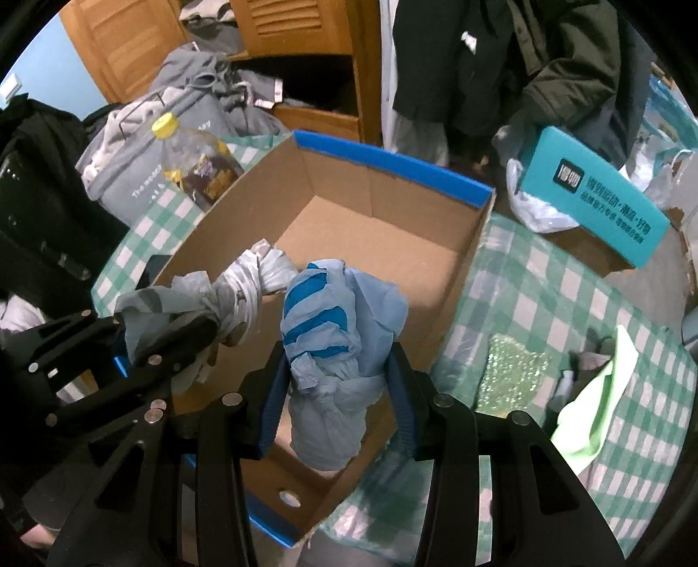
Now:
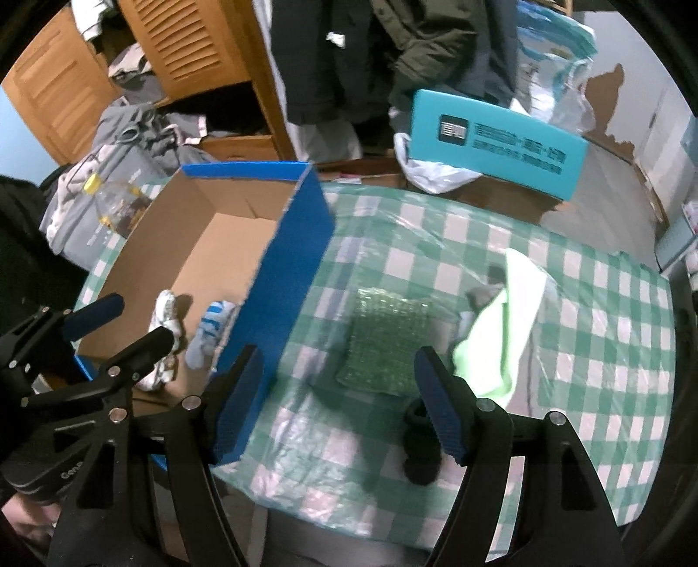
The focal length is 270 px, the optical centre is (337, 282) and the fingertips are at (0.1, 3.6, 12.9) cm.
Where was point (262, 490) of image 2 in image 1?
[349, 531]
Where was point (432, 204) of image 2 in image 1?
[555, 254]
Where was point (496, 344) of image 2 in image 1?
[592, 410]
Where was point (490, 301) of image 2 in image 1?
[598, 370]
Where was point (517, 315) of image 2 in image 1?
[616, 390]
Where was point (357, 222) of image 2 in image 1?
[490, 256]
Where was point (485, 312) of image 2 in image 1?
[593, 381]
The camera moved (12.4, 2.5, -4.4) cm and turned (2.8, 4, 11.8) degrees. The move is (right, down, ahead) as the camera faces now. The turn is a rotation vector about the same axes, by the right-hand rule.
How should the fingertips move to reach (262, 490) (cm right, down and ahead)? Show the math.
Match in image 1: (349, 531)
Lens distortion: too large to triangulate
Estimated depth ≈ 20.7 cm
Right of the camera ≈ -7.7 cm
Down from the camera ≈ 21.4 cm
Offset = (right, down, depth) − fingertips = (-7.7, 21.4, 20.7) − (0.1, 3.6, 12.9) = (-7.8, 17.8, 7.8) cm
If I closed now, would that point be between the fingertips? no
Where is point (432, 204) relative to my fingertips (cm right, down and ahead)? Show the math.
Match in image 1: (555, 254)
Lens distortion: too large to triangulate
Estimated depth ≈ 32.4 cm
Right of the camera ≈ 12.2 cm
Down from the camera ≈ -10.0 cm
Offset = (right, down, depth) − fingertips = (12.2, -10.0, 32.4) − (0.1, 3.6, 12.9) = (12.1, -13.6, 19.5) cm
If I closed now, would that point be between the fingertips? no
